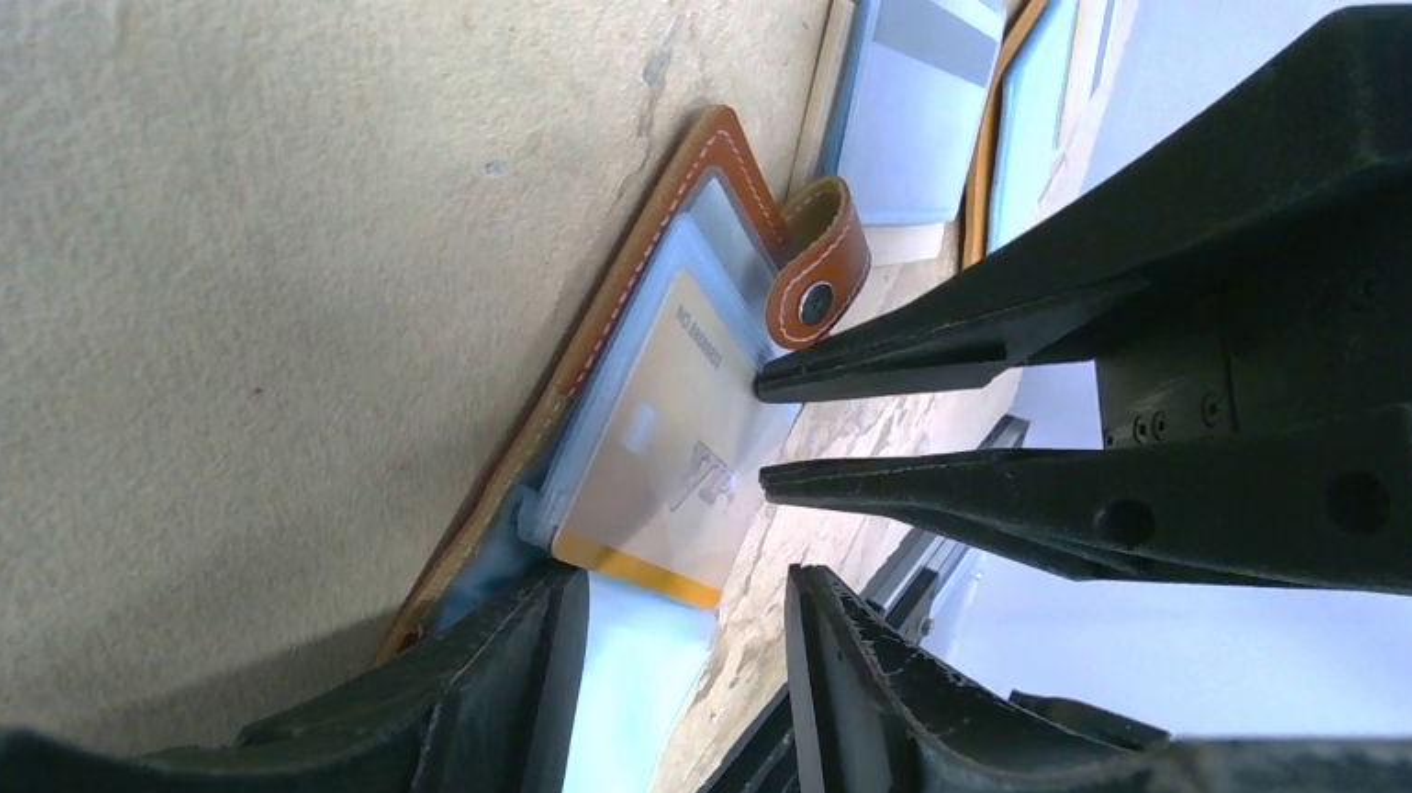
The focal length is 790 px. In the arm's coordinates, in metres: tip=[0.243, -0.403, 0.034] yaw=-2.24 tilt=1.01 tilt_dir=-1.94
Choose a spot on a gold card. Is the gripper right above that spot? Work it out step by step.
Gold card: at (667, 500)
Going straight down, the gripper lands at: (628, 550)
Gap right in the image ≈ 0.013 m
Gap up in the image ≈ 0.004 m
Image right, in the arm's axes = (cos(yaw), sin(yaw)) = (cos(-2.24), sin(-2.24)) = (-0.620, -0.784)
Image up, in the arm's axes = (-sin(yaw), cos(yaw)) = (0.784, -0.620)
Move = gap right × image right + gap up × image up = 0.013 × (-0.620, -0.784) + 0.004 × (0.784, -0.620) = (-0.005, -0.013) m
Goal = tip + move = (0.243, -0.403) + (-0.005, -0.013) = (0.238, -0.416) m
Distance to move = √((-0.005)² + (-0.013)²) = 0.014 m
Lined up (within 0.02 m)? 0.014 < 0.02, so yes
